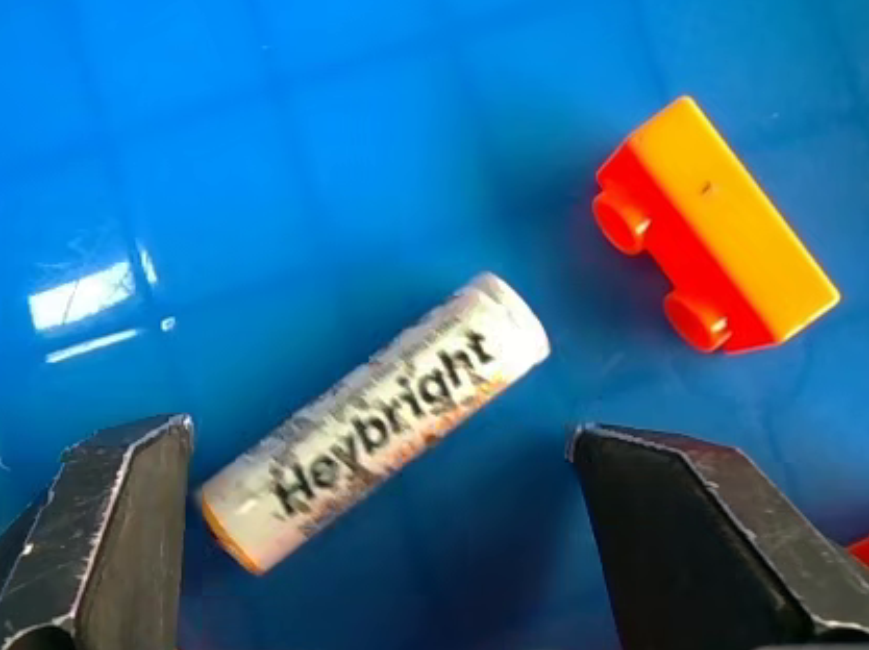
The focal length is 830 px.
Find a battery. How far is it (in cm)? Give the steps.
Position in the image: (472, 346)
Edges: (220, 539), (527, 305)
Size in the image = sqrt((527 - 220)^2 + (539 - 305)^2) = 386 px
Real size: about 4.6 cm
Distance = focal length * real size / size in the image = 830 * 4.6 / 386 = 9.9 cm
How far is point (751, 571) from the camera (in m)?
0.068
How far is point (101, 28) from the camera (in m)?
0.114
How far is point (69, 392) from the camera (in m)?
0.111
